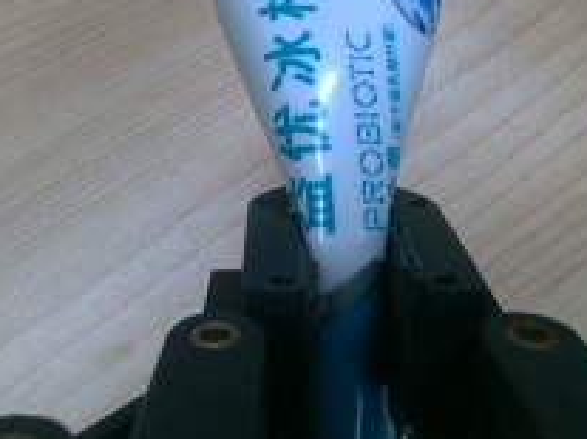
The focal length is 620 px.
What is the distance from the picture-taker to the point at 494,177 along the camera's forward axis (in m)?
0.182

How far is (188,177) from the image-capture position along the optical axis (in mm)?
178

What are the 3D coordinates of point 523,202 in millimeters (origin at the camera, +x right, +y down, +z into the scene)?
(67, -5, 181)

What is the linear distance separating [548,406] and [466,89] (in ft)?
0.456

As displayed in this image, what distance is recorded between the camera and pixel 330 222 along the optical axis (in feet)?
0.295

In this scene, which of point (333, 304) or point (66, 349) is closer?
point (333, 304)

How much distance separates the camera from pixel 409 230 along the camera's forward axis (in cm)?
9.1

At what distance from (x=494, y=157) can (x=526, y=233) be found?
24 mm

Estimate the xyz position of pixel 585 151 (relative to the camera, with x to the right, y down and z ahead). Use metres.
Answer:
(0.086, -0.020, 0.184)

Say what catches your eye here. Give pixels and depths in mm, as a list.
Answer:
- tube (319, 35): 85 mm

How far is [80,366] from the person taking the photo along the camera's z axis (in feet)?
0.556

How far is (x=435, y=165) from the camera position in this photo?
0.182m

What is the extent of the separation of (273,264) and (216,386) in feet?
0.074

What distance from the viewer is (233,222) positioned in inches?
6.96

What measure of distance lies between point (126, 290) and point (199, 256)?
0.023m

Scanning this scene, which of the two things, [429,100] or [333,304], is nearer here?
[333,304]

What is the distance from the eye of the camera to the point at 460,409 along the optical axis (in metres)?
0.082
